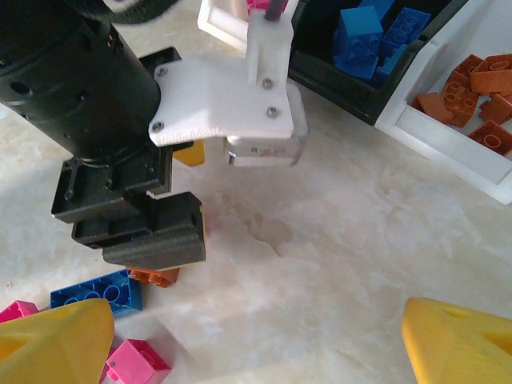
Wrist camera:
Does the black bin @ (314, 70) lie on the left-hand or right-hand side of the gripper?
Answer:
Right.
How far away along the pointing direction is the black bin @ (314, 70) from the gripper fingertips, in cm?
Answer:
25.4 cm.
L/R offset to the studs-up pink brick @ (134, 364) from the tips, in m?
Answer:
0.082 m left.
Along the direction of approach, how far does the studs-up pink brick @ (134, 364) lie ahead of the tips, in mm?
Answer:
70 mm.
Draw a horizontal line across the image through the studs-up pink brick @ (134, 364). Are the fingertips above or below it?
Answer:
Above.
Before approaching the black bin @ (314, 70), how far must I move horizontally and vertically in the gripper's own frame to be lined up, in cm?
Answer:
5.6 cm right, 5.0 cm up.
